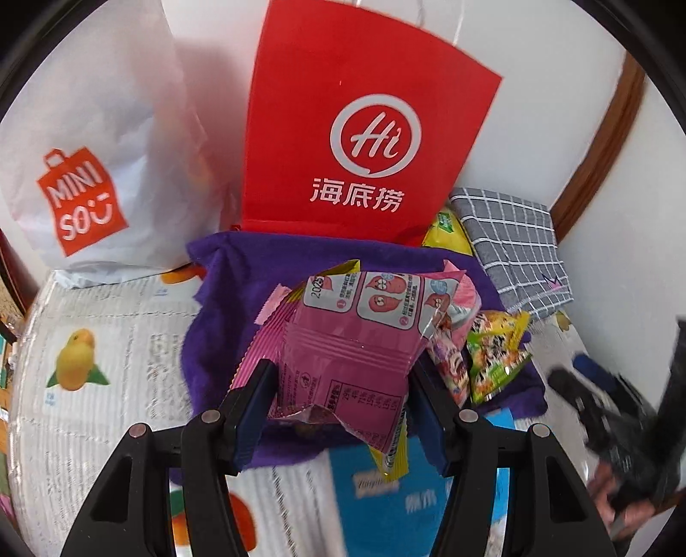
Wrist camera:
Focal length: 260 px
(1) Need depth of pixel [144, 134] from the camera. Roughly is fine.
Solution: Maybe 12 cm.
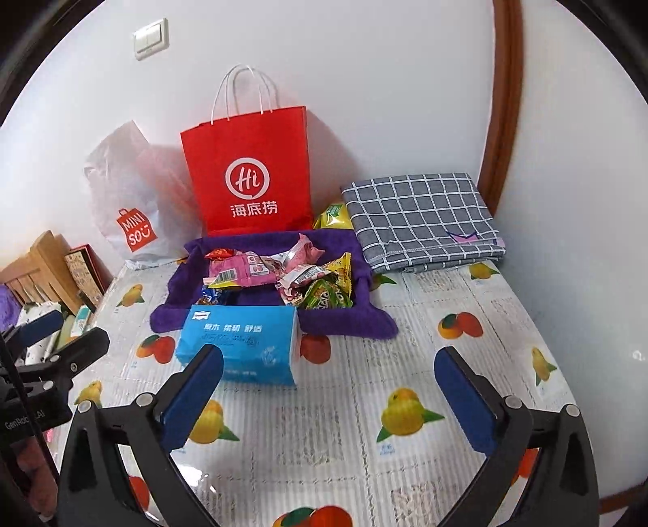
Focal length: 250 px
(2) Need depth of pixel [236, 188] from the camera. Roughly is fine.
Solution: Maybe 42 cm.
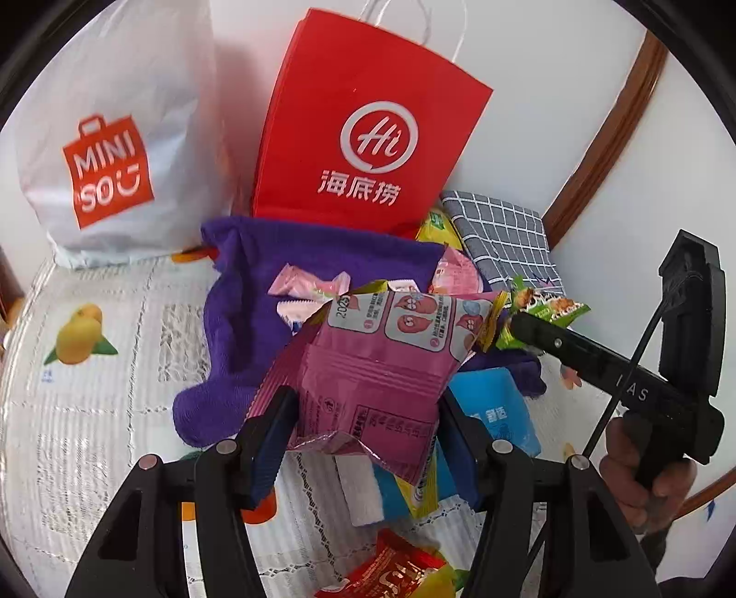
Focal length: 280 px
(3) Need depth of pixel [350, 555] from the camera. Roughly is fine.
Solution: Maybe 14 cm.
